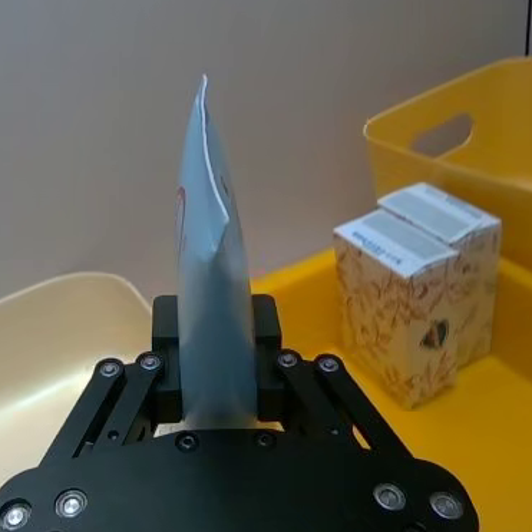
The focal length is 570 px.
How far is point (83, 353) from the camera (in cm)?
40.1
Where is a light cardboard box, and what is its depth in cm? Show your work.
Pixel: (446, 218)
Endpoints: (425, 184), (493, 322)
Apparent size = √((493 - 425)² + (322 - 184)²) = 154 px
Real size ≈ 9.1 cm
Distance = focal length × real size / apparent size = 570 × 9.1 / 154 = 33.7 cm
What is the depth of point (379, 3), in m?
0.426
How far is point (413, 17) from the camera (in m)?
0.445
